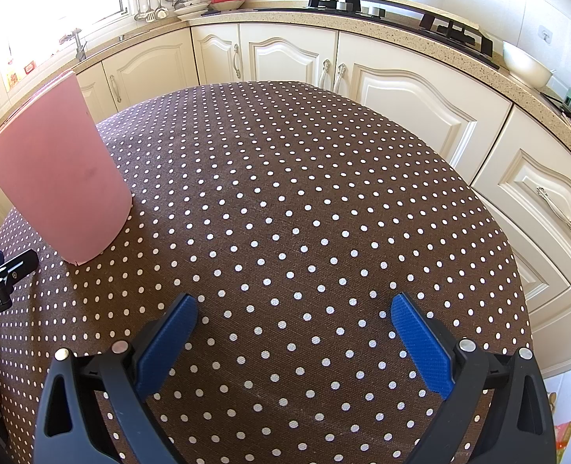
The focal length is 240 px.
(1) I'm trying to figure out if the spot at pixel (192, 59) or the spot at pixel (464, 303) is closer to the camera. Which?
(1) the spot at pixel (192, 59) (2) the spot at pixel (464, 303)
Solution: 2
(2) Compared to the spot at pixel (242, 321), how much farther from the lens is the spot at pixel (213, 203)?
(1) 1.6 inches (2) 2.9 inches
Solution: 1
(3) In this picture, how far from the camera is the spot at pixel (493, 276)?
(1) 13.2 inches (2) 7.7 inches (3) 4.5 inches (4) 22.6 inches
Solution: 3
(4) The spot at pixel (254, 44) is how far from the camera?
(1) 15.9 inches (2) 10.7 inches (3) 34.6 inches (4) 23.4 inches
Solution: 4
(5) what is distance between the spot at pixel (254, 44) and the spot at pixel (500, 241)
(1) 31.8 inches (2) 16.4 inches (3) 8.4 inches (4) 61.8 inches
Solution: 1
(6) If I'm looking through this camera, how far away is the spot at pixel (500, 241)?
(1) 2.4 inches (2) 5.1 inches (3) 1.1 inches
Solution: 2
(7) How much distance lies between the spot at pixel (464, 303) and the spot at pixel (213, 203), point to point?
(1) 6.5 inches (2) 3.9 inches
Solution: 1
